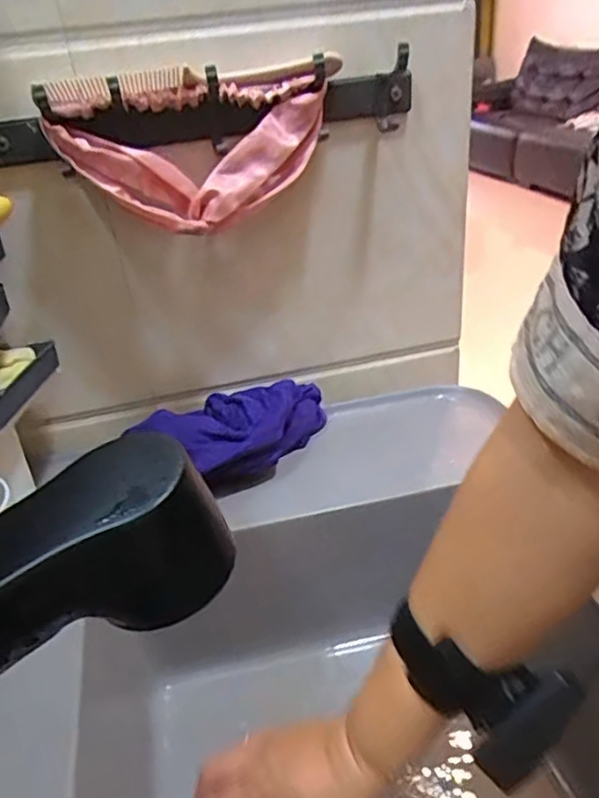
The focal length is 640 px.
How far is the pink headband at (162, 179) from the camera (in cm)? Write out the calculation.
Edge pixels: (43, 133), (323, 103)
Physical size ~ 21.8 cm
Size in pixels = sqrt((323 - 43)**2 + (133 - 103)**2) = 282 px
Distance from the camera = focal length * physical size / size in pixels = 640 * 21.8 / 282 = 49.5 cm
